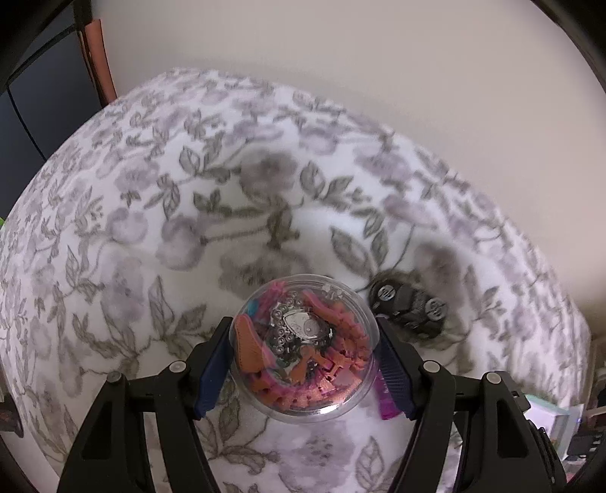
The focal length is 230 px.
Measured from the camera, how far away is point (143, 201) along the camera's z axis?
20.8 cm

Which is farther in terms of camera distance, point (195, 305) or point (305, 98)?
point (305, 98)

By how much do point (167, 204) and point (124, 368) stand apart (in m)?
0.165

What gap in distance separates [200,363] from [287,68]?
1.468ft

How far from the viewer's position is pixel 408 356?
79 mm

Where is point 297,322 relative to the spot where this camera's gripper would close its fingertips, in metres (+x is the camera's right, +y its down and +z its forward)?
(-0.002, -0.008, -0.031)

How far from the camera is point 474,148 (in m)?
0.238

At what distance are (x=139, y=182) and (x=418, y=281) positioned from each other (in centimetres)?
32.4

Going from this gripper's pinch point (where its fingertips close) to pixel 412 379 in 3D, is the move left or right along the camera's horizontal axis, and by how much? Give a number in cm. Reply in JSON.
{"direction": "right", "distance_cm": 3.9}

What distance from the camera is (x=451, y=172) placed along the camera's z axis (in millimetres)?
269

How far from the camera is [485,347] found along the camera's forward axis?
0.569 ft

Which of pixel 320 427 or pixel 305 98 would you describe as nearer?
pixel 320 427

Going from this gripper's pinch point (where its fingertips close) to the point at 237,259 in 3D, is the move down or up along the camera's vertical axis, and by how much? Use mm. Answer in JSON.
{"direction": "up", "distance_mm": 36}

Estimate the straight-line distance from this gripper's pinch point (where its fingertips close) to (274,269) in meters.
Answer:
0.070

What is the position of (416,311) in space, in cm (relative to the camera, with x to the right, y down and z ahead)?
(8.8, 3.9, 16.1)

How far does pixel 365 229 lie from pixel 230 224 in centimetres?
12.5

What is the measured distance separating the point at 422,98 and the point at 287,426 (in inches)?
16.07

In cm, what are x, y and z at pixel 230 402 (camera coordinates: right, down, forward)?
(-5.3, 10.5, 14.4)

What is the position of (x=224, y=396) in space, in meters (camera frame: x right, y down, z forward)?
(-0.058, 0.101, 0.146)

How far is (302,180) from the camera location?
0.231m

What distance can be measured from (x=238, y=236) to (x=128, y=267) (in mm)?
108

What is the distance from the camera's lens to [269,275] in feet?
0.616

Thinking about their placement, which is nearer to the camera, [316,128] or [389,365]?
[389,365]

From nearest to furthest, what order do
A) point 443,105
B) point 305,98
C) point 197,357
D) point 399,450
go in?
point 197,357 < point 399,450 < point 443,105 < point 305,98

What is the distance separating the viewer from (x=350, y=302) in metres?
0.107

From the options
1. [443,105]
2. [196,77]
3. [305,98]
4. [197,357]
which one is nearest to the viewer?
[197,357]

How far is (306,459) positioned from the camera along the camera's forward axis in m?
0.129
